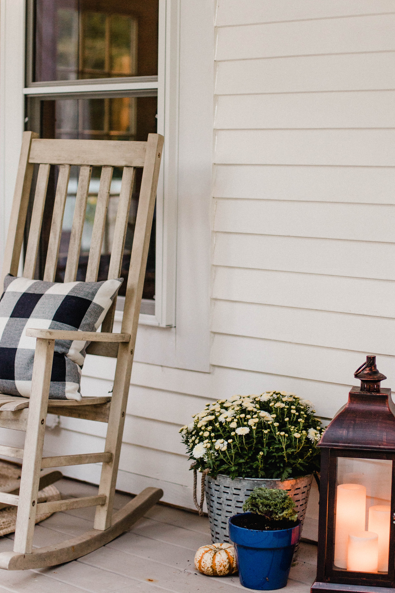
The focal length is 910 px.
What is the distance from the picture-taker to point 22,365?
2646 millimetres

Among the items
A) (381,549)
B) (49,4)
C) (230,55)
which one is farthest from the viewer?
(49,4)

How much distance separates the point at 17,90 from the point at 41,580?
6.19 ft

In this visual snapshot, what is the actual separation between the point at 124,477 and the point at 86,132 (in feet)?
4.16

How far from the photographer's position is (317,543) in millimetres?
2729

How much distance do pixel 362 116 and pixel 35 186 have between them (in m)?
1.48

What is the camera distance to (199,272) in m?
3.02

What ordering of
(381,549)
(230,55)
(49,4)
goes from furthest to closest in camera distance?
(49,4) > (230,55) > (381,549)

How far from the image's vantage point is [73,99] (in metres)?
3.41

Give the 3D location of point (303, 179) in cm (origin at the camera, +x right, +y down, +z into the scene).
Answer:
(32, -36, 276)

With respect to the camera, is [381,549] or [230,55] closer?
[381,549]

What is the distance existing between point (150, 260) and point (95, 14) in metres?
0.94

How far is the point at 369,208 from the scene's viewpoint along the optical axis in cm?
262

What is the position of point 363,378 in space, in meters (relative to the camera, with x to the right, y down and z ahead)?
(0.43, 0.21, 2.39)

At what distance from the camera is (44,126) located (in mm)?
3531

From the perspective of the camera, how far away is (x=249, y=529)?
7.87ft

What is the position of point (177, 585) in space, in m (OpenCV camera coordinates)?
(-0.05, 0.76, 2.45)

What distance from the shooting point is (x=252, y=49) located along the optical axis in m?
2.83

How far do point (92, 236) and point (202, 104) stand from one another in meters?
0.56

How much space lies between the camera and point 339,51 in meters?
2.64

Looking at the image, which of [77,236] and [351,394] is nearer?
[351,394]

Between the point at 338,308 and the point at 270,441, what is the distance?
17.7 inches

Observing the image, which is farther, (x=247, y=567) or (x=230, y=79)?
(x=230, y=79)
